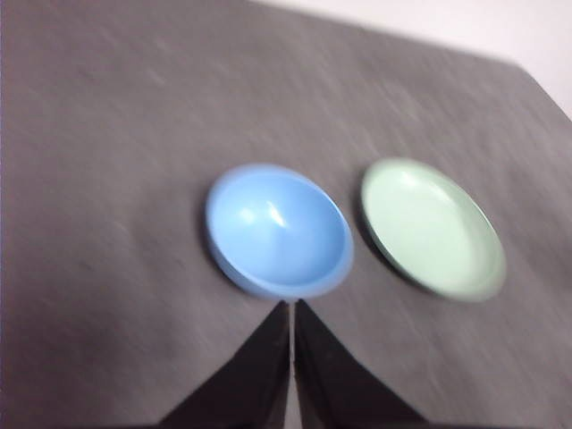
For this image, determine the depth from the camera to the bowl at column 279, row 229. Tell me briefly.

Somewhere near 0.416 m.

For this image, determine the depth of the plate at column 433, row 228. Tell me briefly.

Somewhere near 0.529 m.

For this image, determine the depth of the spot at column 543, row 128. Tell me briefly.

Somewhere near 0.888 m.

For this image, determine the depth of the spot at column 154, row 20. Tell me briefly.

Somewhere near 0.550 m.

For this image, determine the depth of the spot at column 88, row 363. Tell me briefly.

Somewhere near 0.289 m.

